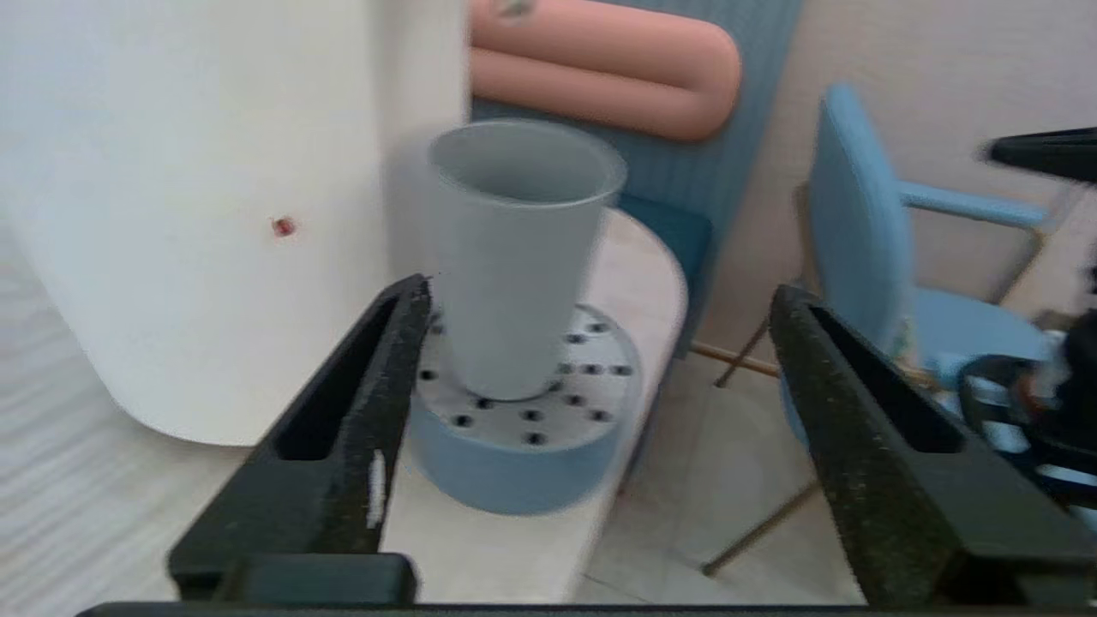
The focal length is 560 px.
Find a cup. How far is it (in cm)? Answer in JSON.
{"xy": [523, 258], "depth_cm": 21.5}
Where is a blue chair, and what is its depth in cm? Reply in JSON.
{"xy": [866, 258], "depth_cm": 61.5}
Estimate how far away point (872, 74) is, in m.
0.97
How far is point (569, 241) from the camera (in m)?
0.22
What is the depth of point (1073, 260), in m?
1.05
